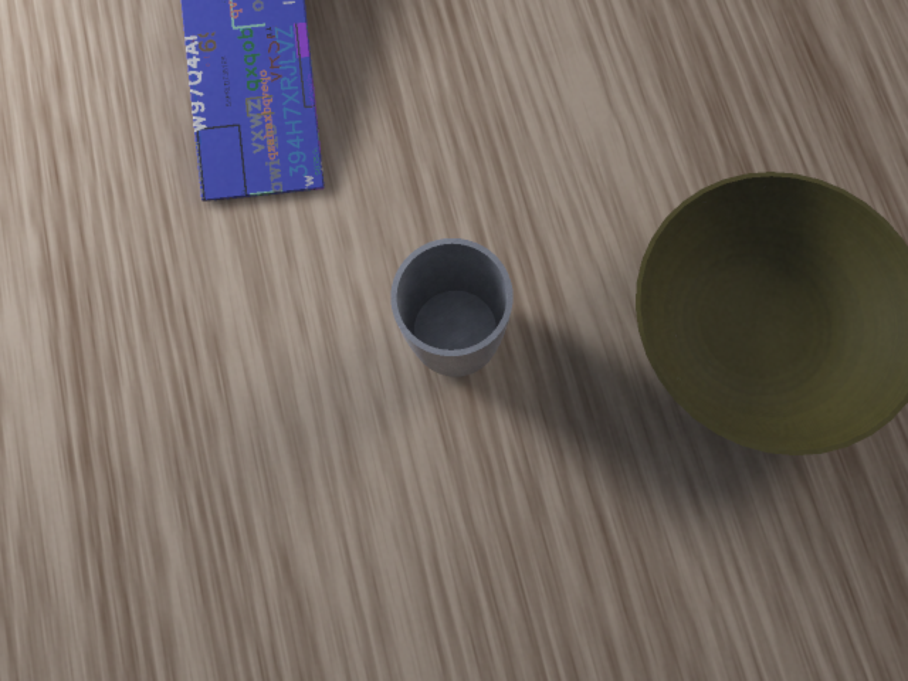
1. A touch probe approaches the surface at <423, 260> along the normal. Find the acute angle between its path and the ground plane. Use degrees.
1
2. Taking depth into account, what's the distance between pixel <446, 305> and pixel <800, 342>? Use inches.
9
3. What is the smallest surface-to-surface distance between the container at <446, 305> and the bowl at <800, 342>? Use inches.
3
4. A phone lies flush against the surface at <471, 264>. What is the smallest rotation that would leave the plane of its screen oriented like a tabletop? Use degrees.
89
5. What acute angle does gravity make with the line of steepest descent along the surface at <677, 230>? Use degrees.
33
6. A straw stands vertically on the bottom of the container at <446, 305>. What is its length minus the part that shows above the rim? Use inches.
3
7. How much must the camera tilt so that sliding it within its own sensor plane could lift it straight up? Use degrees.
78
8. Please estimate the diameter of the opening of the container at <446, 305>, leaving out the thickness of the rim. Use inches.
2
